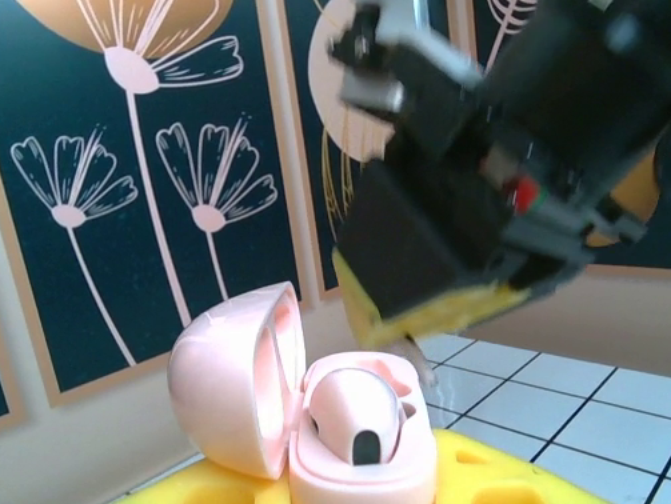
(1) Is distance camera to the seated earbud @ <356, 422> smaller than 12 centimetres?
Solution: yes
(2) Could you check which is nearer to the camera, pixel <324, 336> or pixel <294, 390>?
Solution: pixel <294, 390>
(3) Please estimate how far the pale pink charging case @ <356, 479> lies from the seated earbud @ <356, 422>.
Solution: 0.7 centimetres
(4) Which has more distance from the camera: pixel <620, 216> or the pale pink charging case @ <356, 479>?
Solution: pixel <620, 216>
